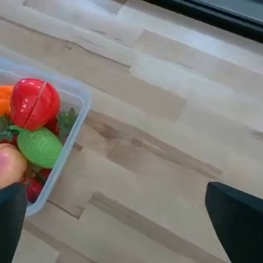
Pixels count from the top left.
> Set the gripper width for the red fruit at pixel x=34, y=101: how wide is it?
6 centimeters
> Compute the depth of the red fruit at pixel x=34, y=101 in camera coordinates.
31 centimeters
